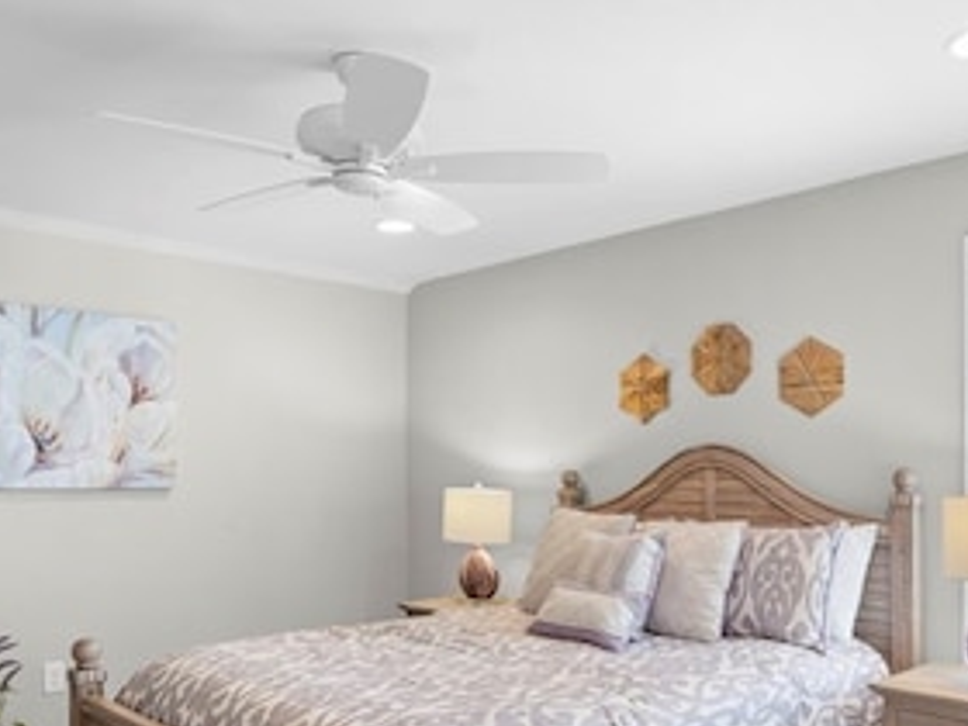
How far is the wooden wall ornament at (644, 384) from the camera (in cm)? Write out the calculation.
Edges: (644, 353), (644, 424)
Physical span ≈ 32.2 cm
Span in the image = 424 - 353 = 71 px
Focal length ≈ 990 px
Depth = focal length × physical span / span in the image = 990 × 32.2 / 71 = 449.0 cm
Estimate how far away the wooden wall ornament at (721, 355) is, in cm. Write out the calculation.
Edges: (721, 322), (721, 396)
Physical span ≈ 31.6 cm
Span in the image = 396 - 322 = 74 px
Depth = focal length × physical span / span in the image = 990 × 31.6 / 74 = 422.8 cm
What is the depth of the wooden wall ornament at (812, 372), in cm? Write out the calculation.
Edges: (812, 336), (812, 418)
Physical span ≈ 32.2 cm
Span in the image = 418 - 336 = 82 px
Depth = focal length × physical span / span in the image = 990 × 32.2 / 82 = 388.8 cm
